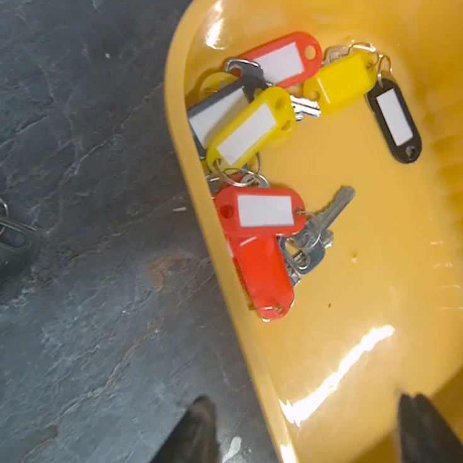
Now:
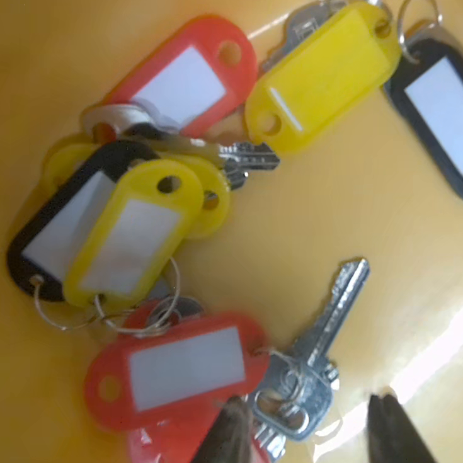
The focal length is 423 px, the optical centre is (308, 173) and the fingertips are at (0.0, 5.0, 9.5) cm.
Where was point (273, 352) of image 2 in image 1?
[305, 217]
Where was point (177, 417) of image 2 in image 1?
[258, 236]
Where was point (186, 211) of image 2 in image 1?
[278, 123]
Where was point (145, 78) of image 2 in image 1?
[264, 52]
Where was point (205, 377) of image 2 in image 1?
[273, 219]
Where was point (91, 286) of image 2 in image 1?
[221, 151]
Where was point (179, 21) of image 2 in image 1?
[289, 30]
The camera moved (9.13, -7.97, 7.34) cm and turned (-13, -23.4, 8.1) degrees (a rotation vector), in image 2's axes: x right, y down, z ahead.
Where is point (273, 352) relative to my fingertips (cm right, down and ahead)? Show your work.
In image 1: (305, 217)
Lens distortion: small
With the camera's turn undone = (305, 217) rotated by (13, 23.4, -8.1) degrees = (488, 106)
Disparity in y = 106 - 352 = -246 px
Pixels from centre = 106 - 173 = -67 px
Depth = (focal length · move down - pixels from centre · move ahead) / disparity = (423 · (-7.97) - (-67) · 7.34) / (-246) = (-3371.31 - (-491.78)) / (-246) = -2879.53 / (-246) = 11.7 cm
Right of the camera ≈ -1.0 cm
Down from the camera ≈ 4.6 cm
From the fingertips = (right, down, depth) - fingertips = (-1.0, 4.6, 11.7) - (0.0, 5.0, 9.5) = (-1.0, -0.4, 2.2) cm
Between the fingers? no
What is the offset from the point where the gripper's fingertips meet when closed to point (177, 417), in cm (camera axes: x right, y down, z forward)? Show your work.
In image 1: (258, 236)
Lens distortion: small
With the camera's turn undone = (258, 236) rotated by (13, 23.4, -8.1) degrees = (437, 133)
Disparity in y = 133 - 417 = -284 px
Pixels from centre = 133 - 173 = -40 px
Depth = (focal length · move down - pixels from centre · move ahead) / disparity = (423 · (-7.97) - (-40) · 7.34) / (-284) = (-3371.31 - (-293.6)) / (-284) = -3077.71 / (-284) = 10.8 cm
Right of the camera ≈ -3.3 cm
Down from the camera ≈ 5.8 cm
From the fingertips = (right, down, depth) - fingertips = (-3.3, 5.8, 10.8) - (0.0, 5.0, 9.5) = (-3.3, 0.8, 1.3) cm
Between the fingers? maybe
